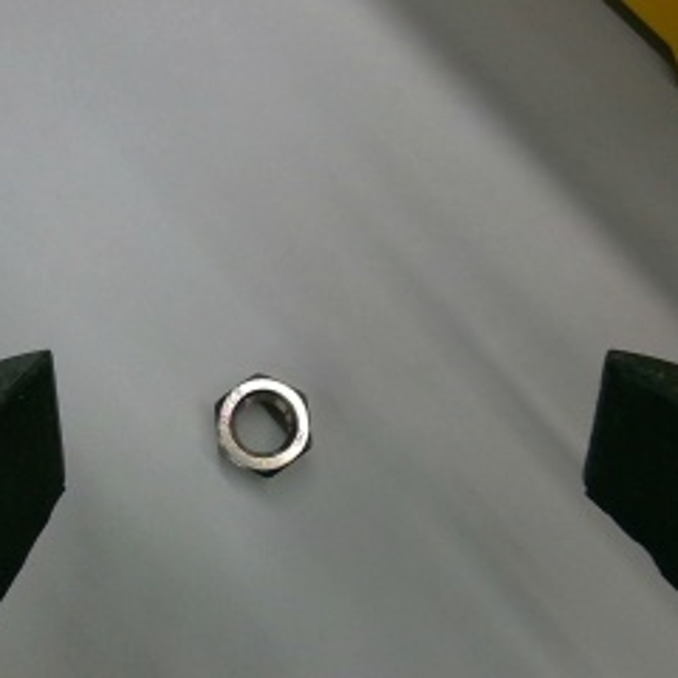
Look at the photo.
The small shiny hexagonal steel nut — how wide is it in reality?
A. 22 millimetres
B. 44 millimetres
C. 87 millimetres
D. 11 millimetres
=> A. 22 millimetres
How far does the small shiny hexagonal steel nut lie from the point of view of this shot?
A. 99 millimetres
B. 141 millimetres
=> B. 141 millimetres
